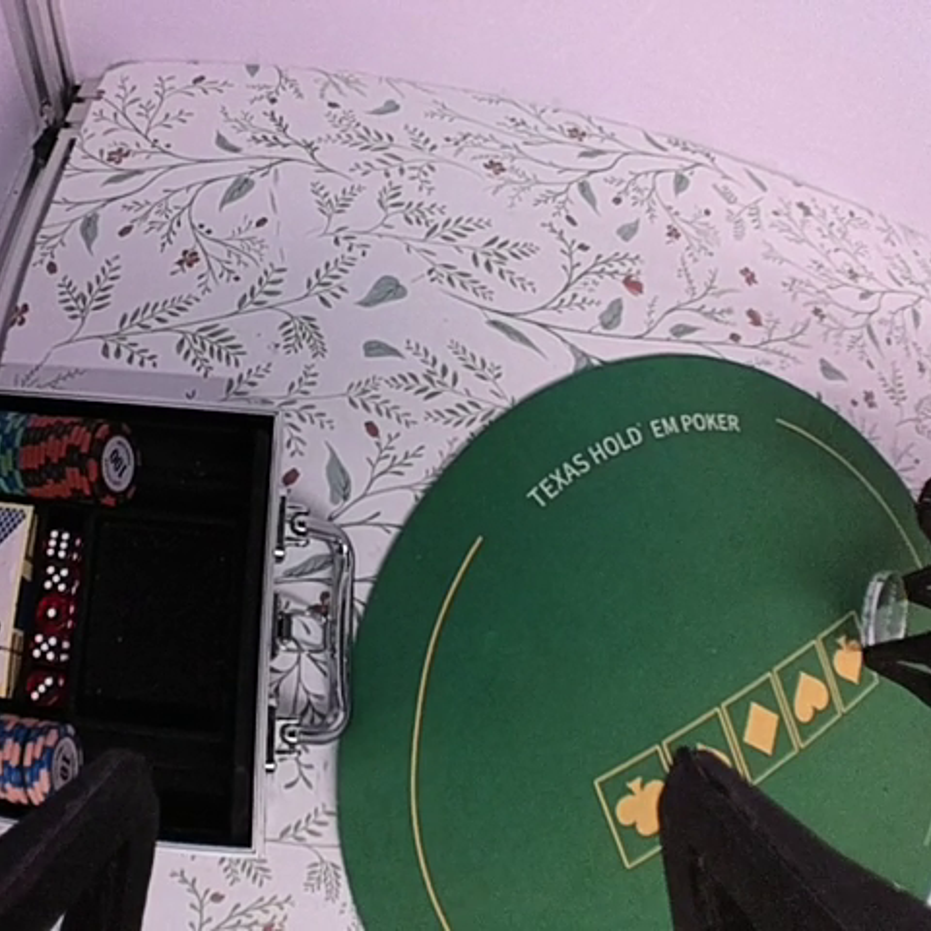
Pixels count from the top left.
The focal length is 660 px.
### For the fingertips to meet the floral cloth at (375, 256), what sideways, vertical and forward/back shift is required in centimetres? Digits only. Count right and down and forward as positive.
(-2.0, -3.0, +33.9)

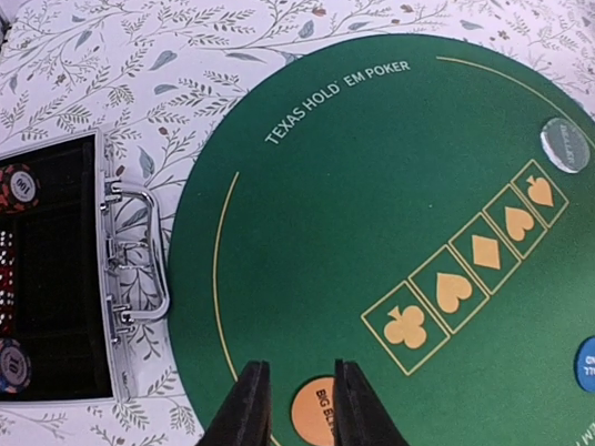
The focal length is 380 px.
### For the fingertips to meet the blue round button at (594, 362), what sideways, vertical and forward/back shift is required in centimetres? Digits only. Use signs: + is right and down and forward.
(+24.9, +14.7, +8.2)

